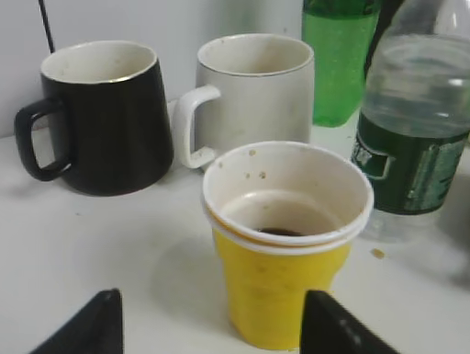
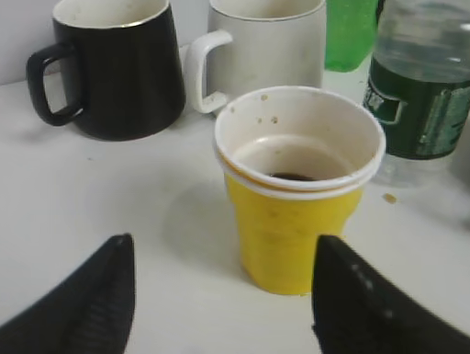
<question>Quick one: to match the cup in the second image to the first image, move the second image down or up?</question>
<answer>down</answer>
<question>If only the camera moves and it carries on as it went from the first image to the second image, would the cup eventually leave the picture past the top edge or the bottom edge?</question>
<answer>the top edge</answer>
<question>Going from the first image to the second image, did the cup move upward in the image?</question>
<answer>yes</answer>
